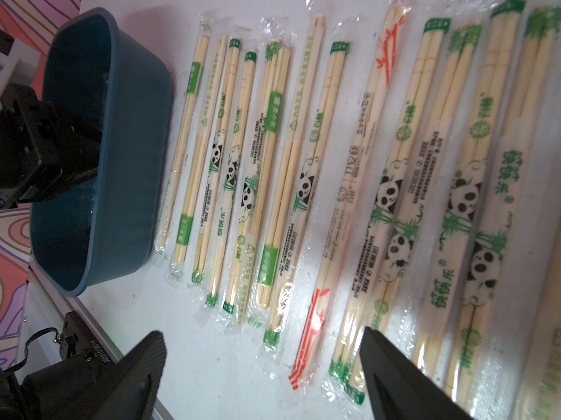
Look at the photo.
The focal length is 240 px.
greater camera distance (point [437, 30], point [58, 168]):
point [58, 168]
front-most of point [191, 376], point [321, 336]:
point [321, 336]
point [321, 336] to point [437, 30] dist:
0.182 m
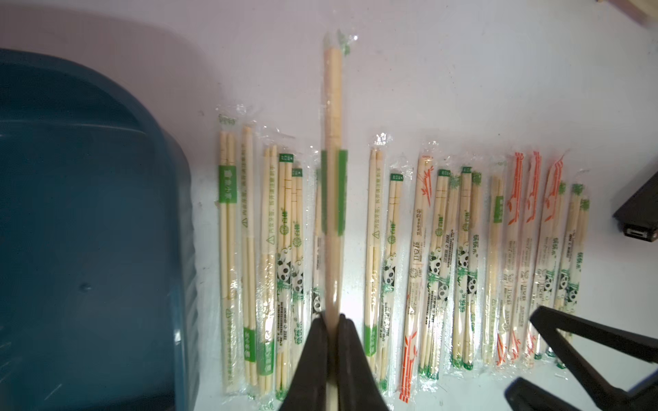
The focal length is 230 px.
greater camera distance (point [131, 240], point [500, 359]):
point [500, 359]
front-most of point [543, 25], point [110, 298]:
point [110, 298]
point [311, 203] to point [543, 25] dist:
0.297 m
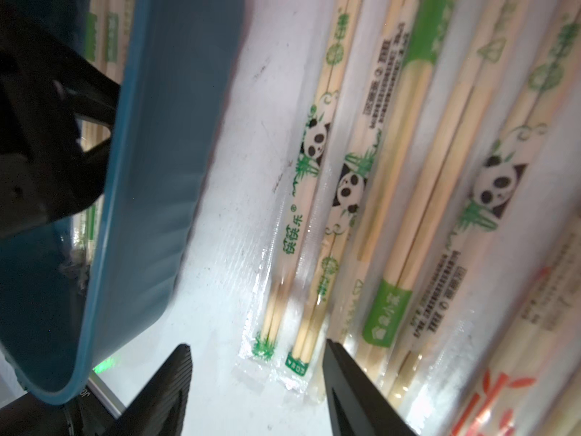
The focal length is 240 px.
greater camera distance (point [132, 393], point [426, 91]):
point [132, 393]
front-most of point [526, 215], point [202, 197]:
point [526, 215]
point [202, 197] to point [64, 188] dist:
0.067 m
